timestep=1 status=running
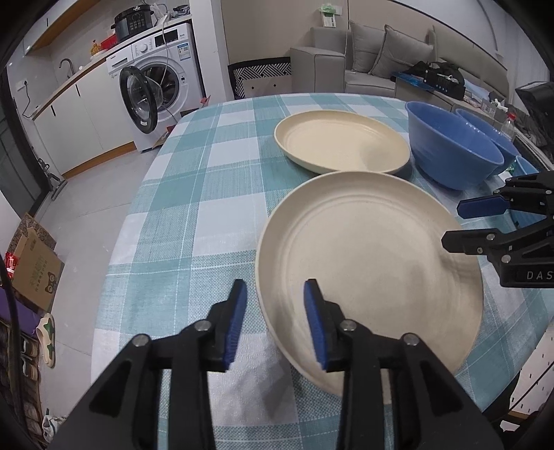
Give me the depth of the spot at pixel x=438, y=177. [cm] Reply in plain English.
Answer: I'd say 21.2 cm.
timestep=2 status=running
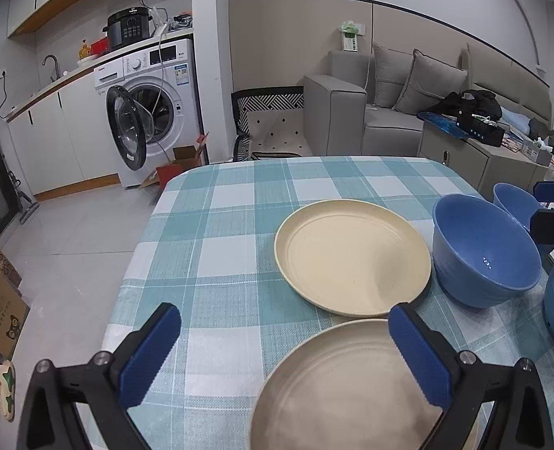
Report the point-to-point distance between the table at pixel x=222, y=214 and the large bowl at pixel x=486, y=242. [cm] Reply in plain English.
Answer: Roughly 40.8 cm.
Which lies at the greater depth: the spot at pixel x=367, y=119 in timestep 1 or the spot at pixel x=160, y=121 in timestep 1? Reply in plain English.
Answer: The spot at pixel x=160, y=121 in timestep 1 is the farther one.
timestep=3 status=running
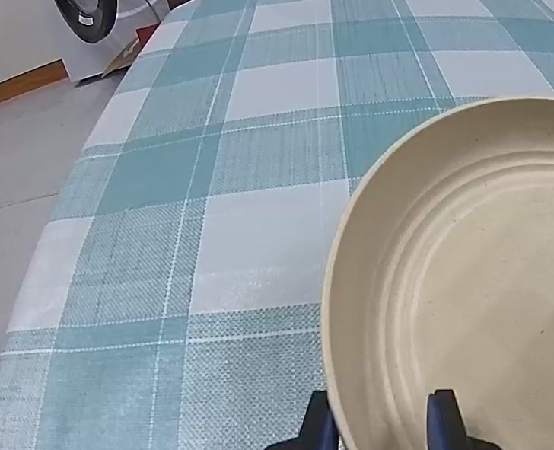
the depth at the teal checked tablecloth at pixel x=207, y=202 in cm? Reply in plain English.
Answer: 25.0 cm from the camera.
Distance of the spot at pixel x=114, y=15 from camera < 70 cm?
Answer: No
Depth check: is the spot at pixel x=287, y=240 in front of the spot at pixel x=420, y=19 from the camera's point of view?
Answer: Yes
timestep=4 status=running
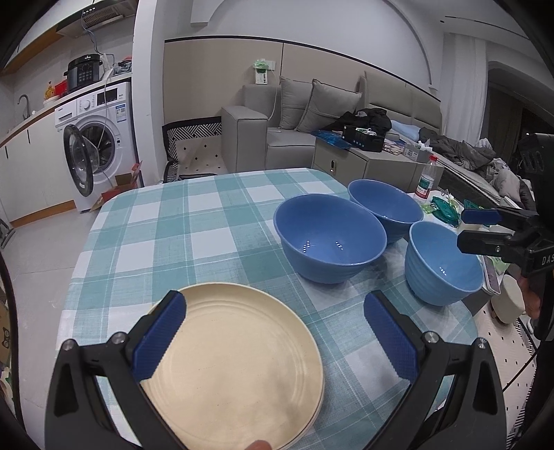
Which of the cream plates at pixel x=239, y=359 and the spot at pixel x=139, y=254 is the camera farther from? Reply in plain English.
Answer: The spot at pixel x=139, y=254, I'd say.
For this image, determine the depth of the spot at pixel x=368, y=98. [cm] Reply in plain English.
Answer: Looks like 176.8 cm.
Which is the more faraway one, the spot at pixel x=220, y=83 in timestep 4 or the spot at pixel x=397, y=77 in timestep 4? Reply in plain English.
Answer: The spot at pixel x=397, y=77 in timestep 4 is further.
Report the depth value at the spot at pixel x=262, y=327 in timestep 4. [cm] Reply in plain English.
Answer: I'd say 23.2 cm.
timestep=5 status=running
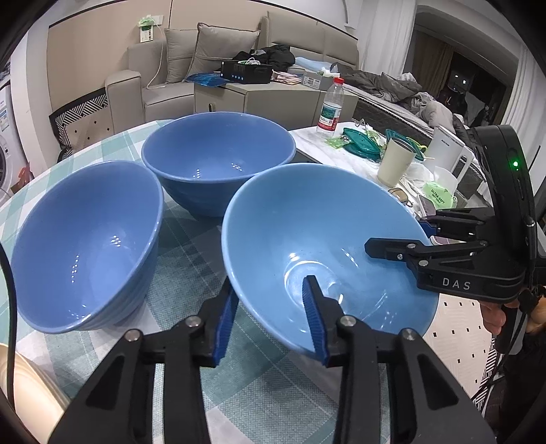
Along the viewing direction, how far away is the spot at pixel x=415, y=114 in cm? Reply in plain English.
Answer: Estimated at 130.8 cm.
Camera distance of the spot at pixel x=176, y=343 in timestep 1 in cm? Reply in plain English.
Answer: I'd estimate 6.9 cm.
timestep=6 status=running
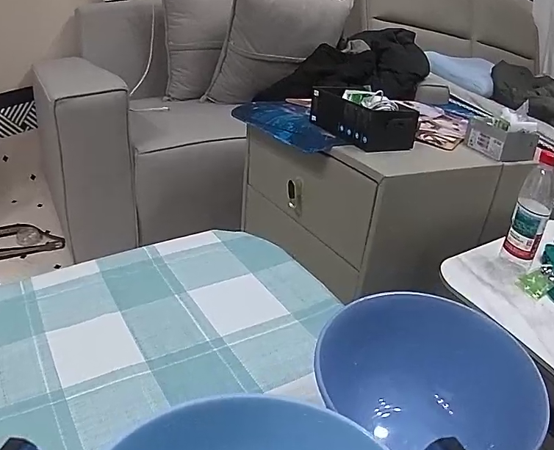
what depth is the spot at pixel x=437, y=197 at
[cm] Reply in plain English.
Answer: Estimated at 77.0 cm.
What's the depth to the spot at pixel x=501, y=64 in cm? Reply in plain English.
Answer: Approximately 202.6 cm.
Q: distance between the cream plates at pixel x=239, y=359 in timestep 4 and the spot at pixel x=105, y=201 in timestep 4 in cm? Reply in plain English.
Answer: ~120.8 cm
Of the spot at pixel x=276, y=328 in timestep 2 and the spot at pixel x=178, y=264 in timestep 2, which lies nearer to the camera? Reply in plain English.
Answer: Going with the spot at pixel x=276, y=328 in timestep 2.
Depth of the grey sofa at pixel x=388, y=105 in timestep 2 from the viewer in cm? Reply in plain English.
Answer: Looks like 140.8 cm.
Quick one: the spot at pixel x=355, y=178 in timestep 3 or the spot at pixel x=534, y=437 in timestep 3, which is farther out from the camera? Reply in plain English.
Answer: The spot at pixel x=355, y=178 in timestep 3 is more distant.
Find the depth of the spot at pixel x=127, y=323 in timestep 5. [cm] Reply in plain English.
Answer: About 14.2 cm.
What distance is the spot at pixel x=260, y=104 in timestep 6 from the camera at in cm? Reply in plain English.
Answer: Approximately 97.4 cm.
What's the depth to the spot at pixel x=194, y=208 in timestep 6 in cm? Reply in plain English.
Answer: 123.6 cm or so.
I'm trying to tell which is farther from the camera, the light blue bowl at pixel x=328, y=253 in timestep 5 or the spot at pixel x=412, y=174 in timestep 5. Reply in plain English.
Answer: That's the spot at pixel x=412, y=174 in timestep 5.
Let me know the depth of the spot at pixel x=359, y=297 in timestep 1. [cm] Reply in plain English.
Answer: Its depth is about 14.8 cm.
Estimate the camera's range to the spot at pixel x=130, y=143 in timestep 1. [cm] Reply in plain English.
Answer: 134.2 cm from the camera.
